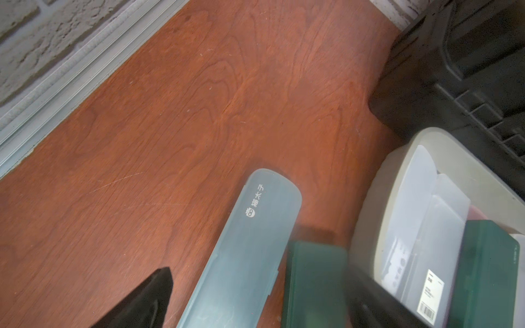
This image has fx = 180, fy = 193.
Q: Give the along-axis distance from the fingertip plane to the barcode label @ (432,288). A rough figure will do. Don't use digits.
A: nine centimetres
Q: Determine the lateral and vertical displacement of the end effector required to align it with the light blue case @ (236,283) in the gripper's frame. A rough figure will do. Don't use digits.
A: left two centimetres and down ten centimetres
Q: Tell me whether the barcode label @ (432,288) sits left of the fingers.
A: no
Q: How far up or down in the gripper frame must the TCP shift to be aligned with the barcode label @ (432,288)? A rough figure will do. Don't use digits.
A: down sixteen centimetres
